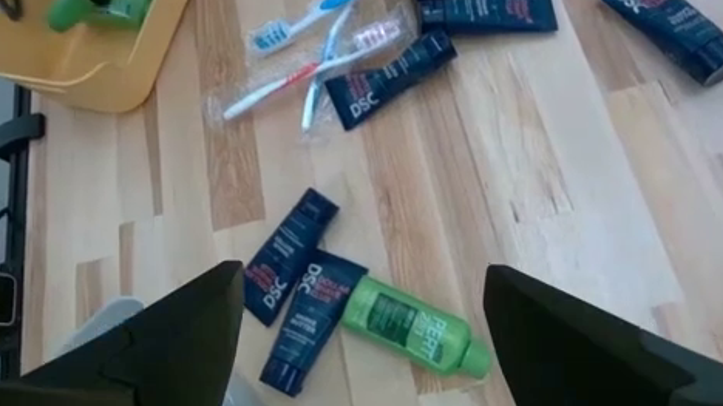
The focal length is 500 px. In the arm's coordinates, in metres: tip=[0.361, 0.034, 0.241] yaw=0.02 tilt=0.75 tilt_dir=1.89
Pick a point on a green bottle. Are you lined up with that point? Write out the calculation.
Green bottle: at (397, 320)
Going straight down, the gripper lands at: (428, 347)
Gap right in the image ≈ -0.019 m
Gap up in the image ≈ 0.017 m
Image right, in the arm's axes = (cos(yaw), sin(yaw)) = (cos(0.02), sin(0.02)) = (1.000, 0.020)
Image up, in the arm's axes = (-sin(yaw), cos(yaw)) = (-0.020, 1.000)
Move = gap right × image right + gap up × image up = -0.019 × (1.000, 0.020) + 0.017 × (-0.020, 1.000) = (-0.019, 0.017) m
Target = tip + move = (0.361, 0.034) + (-0.019, 0.017) = (0.342, 0.051) m
Length of the move = √((-0.019)² + 0.017²) = 0.025 m
Lined up (within 0.02 m)? 0.025 ≥ 0.02, so no
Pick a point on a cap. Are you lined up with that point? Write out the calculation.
Cap: at (716, 59)
Going straight down, the gripper lands at: (428, 347)
Gap right in the image ≈ 0.194 m
Gap up in the image ≈ 0.175 m
Image right, in the arm's axes = (cos(yaw), sin(yaw)) = (cos(0.02), sin(0.02)) = (1.000, 0.020)
Image up, in the arm's axes = (-sin(yaw), cos(yaw)) = (-0.020, 1.000)
Move = gap right × image right + gap up × image up = 0.194 × (1.000, 0.020) + 0.175 × (-0.020, 1.000) = (0.191, 0.179) m
Target = tip + move = (0.361, 0.034) + (0.191, 0.179) = (0.552, 0.213) m
Length of the move = √(0.191² + 0.179²) = 0.262 m
Lined up (within 0.02 m)? 0.262 ≥ 0.02, so no
